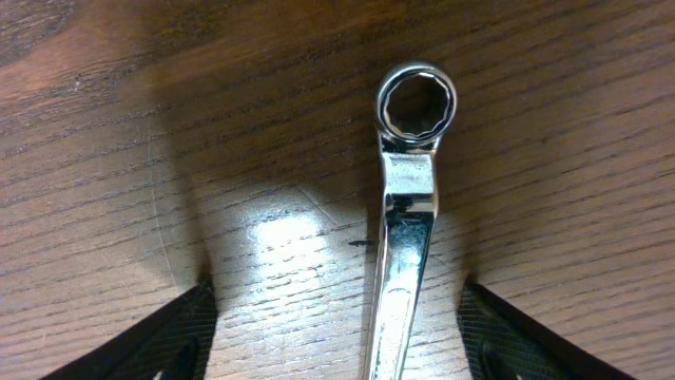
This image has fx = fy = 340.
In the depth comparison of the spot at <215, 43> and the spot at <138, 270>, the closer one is the spot at <215, 43>.
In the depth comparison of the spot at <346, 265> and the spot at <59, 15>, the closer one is the spot at <59, 15>.
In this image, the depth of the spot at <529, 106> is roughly 2.9 inches.
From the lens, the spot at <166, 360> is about 2.8 inches away.
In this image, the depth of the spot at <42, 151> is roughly 3.1 inches.
